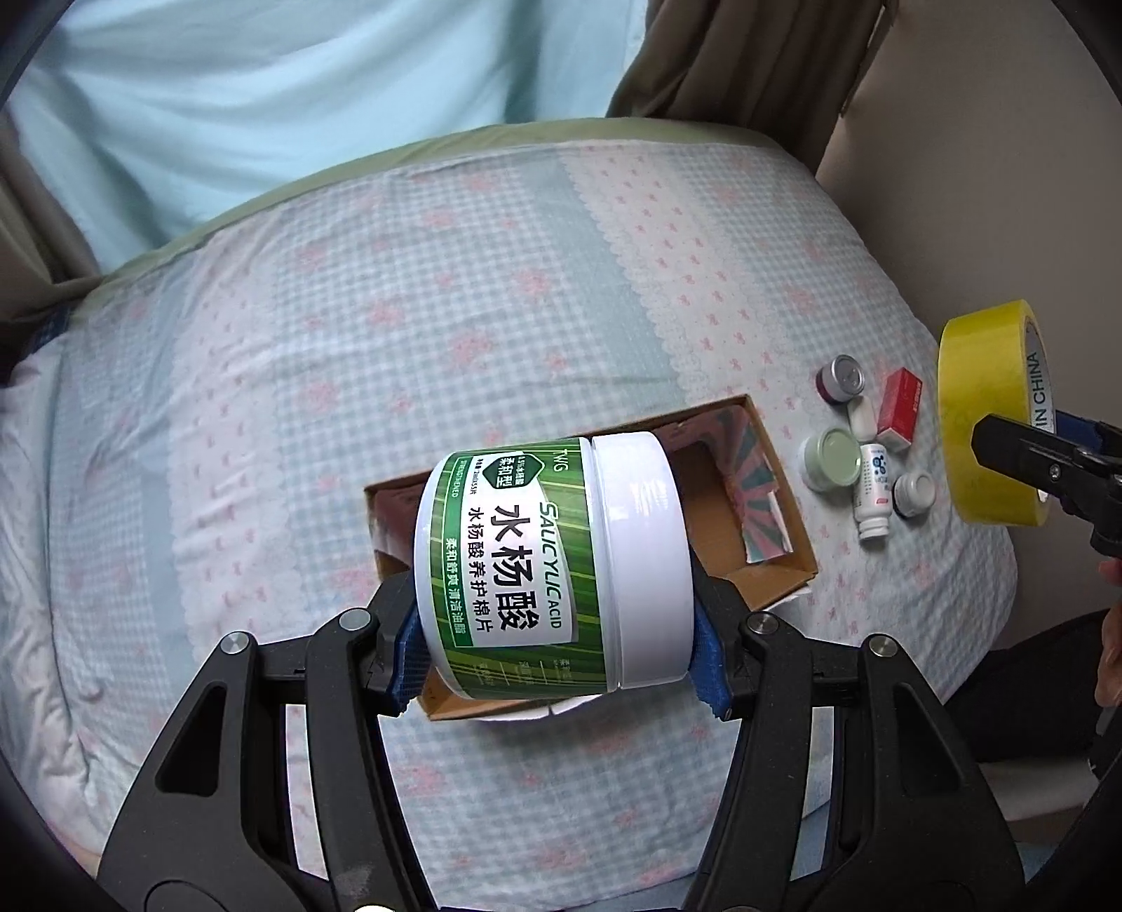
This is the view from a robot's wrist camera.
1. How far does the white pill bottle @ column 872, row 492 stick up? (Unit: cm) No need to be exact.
4
